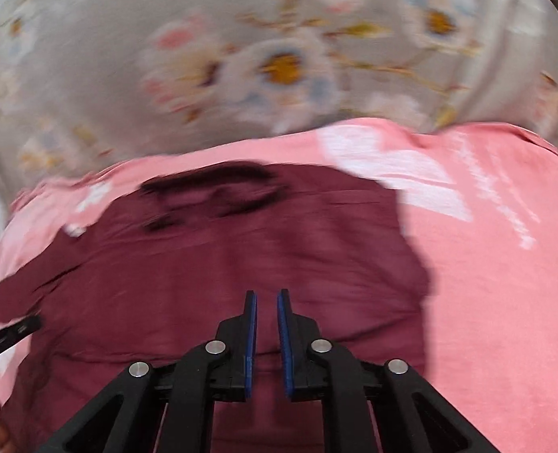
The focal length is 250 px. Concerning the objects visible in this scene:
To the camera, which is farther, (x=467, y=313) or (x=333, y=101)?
(x=333, y=101)

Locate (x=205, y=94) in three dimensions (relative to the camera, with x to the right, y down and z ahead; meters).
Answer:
(-0.128, -0.238, 0.385)

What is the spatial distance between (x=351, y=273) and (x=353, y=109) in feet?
1.16

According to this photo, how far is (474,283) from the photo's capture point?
0.19 meters

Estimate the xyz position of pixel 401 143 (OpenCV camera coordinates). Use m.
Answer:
(0.220, -0.150, 0.389)

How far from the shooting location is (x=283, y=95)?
0.39 metres

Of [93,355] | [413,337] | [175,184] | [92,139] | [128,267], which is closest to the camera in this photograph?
[413,337]

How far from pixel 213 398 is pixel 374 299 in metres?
0.16

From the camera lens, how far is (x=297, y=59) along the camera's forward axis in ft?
1.11

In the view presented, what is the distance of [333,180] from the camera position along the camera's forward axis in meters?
0.33

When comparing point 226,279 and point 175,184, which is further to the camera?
point 175,184

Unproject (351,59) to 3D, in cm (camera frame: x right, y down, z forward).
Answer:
(12.4, -28.2, 33.6)

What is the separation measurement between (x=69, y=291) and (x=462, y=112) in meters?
0.76

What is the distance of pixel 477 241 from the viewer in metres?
0.22

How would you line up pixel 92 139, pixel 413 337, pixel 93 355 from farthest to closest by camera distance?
pixel 92 139
pixel 93 355
pixel 413 337

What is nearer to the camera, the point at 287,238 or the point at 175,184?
the point at 287,238

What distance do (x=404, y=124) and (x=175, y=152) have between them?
480 mm

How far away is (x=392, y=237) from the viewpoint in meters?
0.20

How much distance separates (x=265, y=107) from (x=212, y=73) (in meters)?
0.12

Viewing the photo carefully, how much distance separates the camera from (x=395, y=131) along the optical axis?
0.40 m

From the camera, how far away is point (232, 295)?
231mm

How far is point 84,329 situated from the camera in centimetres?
21.8

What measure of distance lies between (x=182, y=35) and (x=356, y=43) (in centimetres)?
27.7
